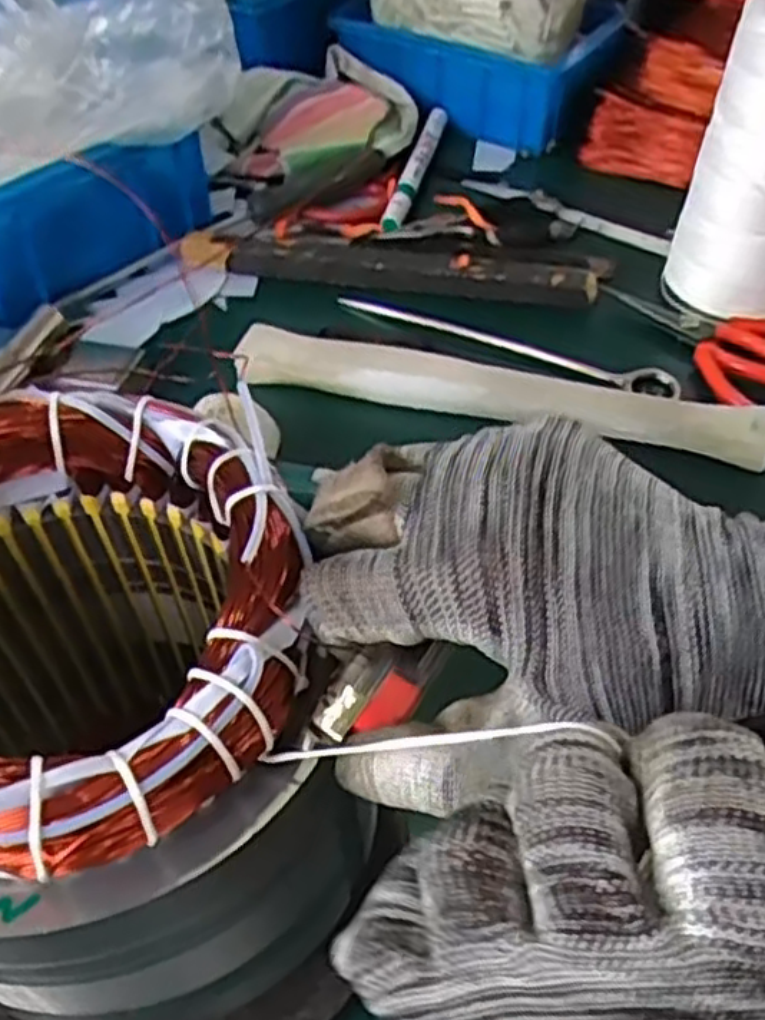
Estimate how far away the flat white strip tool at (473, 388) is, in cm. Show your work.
Opposite edges: (236, 351), (764, 441)
Physical size parallel to the image plane ≈ 30.3 cm
Size in pixels = √((764 - 236)² + (441 - 351)²) = 536 px
Focal length ≈ 920 px
Depth = focal length · physical size / size in pixels = 920 · 30.3 / 536 = 52.0 cm
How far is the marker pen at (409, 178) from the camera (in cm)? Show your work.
Opposite edges: (443, 109), (386, 233)
Physical size parallel to the image plane ≈ 9.6 cm
Size in pixels = √((443 - 386)² + (233 - 109)²) = 136 px
Depth = focal length · physical size / size in pixels = 920 · 9.6 / 136 = 64.9 cm
